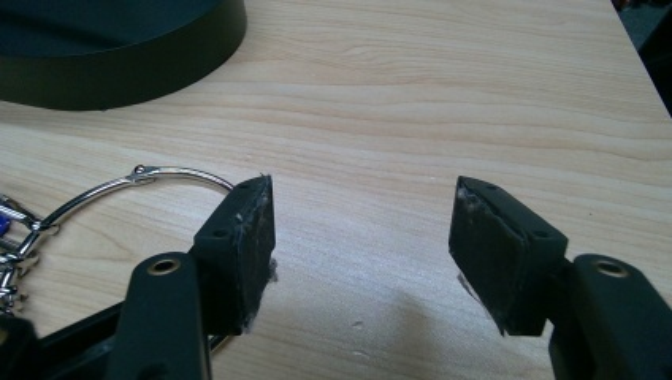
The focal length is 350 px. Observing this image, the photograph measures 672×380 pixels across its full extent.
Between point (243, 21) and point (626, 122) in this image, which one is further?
point (243, 21)

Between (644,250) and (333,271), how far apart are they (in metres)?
0.126

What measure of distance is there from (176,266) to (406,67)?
177 millimetres

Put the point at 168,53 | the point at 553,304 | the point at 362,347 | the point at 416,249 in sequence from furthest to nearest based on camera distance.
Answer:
1. the point at 168,53
2. the point at 416,249
3. the point at 362,347
4. the point at 553,304

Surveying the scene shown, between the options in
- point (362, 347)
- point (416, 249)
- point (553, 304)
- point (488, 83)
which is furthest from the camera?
point (488, 83)

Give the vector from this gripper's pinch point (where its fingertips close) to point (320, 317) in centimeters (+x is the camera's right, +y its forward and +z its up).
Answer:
(-1.4, 0.7, -3.8)

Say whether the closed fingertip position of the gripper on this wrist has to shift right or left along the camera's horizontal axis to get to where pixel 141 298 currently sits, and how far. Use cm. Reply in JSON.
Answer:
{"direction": "left", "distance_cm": 4.1}

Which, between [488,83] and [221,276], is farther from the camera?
[488,83]

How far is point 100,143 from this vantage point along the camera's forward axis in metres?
0.167

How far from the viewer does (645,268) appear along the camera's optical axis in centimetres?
13.5

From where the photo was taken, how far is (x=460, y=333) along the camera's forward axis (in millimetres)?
118

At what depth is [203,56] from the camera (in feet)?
0.604

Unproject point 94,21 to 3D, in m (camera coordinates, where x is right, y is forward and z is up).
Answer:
(-0.160, 0.226, 0.112)

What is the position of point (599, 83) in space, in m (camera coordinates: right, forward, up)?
(0.155, 0.200, 0.062)

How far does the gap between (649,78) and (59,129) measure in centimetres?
32.8

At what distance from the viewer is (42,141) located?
6.56 inches

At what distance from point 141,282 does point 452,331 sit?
3.91 inches

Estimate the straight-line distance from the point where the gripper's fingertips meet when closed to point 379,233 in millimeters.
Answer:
30

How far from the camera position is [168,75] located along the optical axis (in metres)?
0.176

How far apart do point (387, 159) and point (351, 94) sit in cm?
4.8

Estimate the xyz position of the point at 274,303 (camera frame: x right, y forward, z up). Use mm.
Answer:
(-21, 122, -40)

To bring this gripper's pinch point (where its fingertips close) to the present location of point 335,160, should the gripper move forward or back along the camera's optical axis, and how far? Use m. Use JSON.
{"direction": "forward", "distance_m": 0.049}

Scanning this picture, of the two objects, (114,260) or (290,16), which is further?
(290,16)

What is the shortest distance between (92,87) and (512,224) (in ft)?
0.620

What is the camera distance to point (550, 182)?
0.509 feet

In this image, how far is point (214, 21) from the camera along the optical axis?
181 mm

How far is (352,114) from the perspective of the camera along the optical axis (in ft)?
0.585
